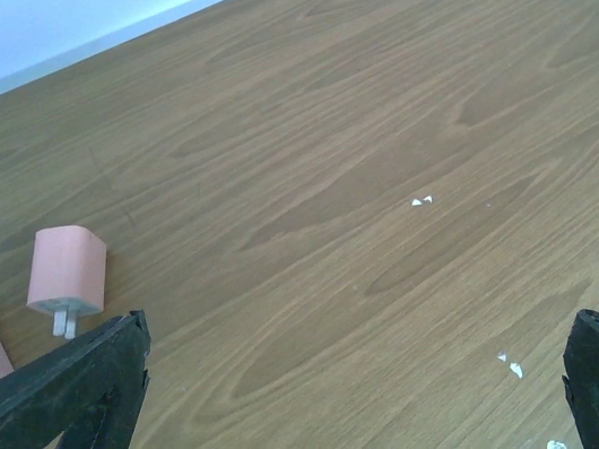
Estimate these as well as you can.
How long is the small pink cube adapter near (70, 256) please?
Roughly 5.9 centimeters

